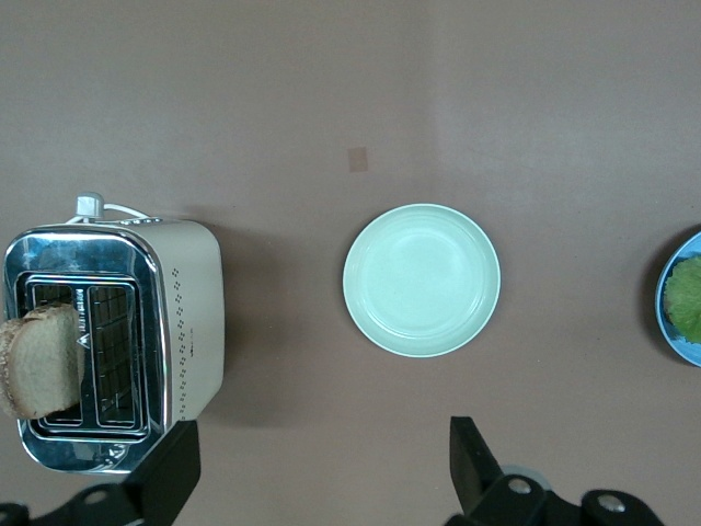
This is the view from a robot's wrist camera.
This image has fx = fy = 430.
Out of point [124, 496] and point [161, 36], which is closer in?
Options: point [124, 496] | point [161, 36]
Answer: point [124, 496]
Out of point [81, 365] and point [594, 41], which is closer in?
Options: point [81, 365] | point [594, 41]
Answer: point [81, 365]
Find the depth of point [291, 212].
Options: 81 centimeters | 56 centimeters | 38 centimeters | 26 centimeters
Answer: 56 centimeters
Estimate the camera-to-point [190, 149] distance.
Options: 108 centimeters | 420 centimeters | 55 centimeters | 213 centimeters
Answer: 55 centimeters
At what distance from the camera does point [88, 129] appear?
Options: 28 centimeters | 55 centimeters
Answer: 55 centimeters
